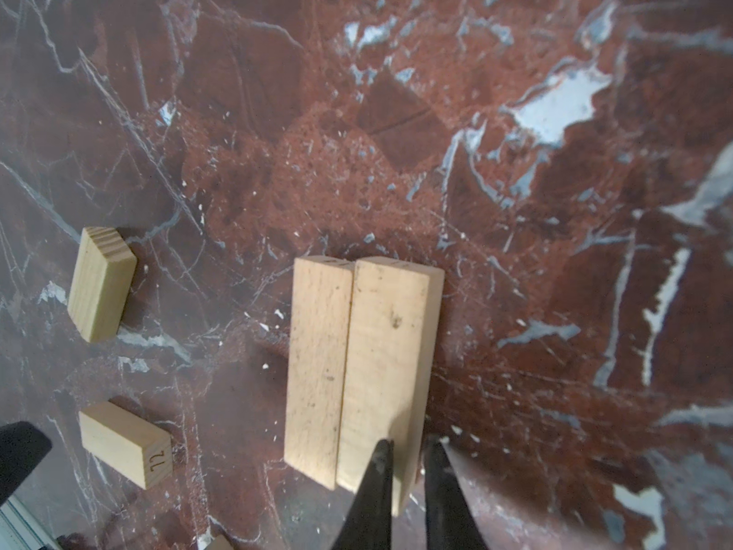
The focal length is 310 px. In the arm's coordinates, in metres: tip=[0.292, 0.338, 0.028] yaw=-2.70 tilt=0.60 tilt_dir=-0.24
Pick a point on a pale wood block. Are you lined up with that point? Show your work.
Pale wood block: pixel (121, 438)
Where the gripper would land if lowered straight down: (405, 448)
Error right in the picture ≈ -0.181 m
Error up in the picture ≈ -0.044 m (measured parallel to the ground, though from here the point appears above the landing spot)
Picture right, in the arm's axes = (cos(yaw), sin(yaw)) = (cos(-2.70), sin(-2.70)) = (-0.904, -0.427)
Picture up, in the arm's axes = (-sin(yaw), cos(yaw)) = (0.427, -0.904)
Move = error right * picture right + error up * picture up = -0.181 * (-0.904, -0.427) + (-0.044) * (0.427, -0.904) = (0.145, 0.117) m
Goal = tip + move = (0.292, 0.338) + (0.145, 0.117) = (0.437, 0.455) m
Distance to move = sqrt(0.145^2 + 0.117^2) = 0.186 m
Lined up (within 0.02 m)? 0.186 >= 0.02, so no
